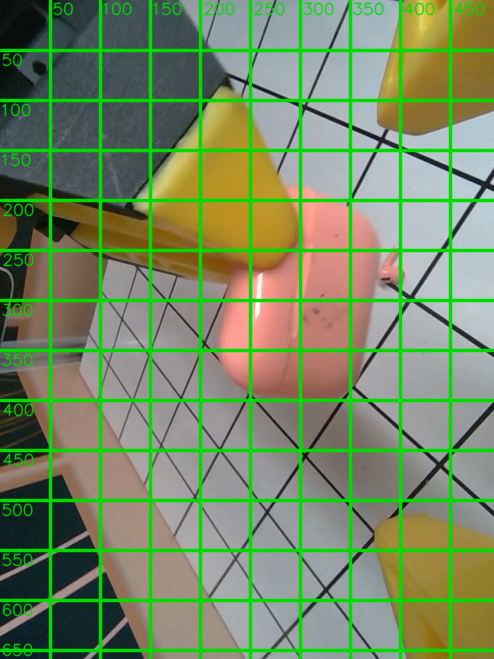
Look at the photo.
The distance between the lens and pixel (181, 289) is 57.3 cm.
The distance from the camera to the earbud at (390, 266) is 34.8 cm.
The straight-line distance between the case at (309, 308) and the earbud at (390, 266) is 26.7 cm.
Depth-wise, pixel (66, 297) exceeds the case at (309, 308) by 68.1 cm.
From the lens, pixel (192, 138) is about 8.5 cm away.
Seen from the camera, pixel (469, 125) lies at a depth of 30.5 cm.
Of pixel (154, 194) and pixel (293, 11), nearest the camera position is pixel (154, 194).
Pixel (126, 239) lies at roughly 12.5 cm from the camera.
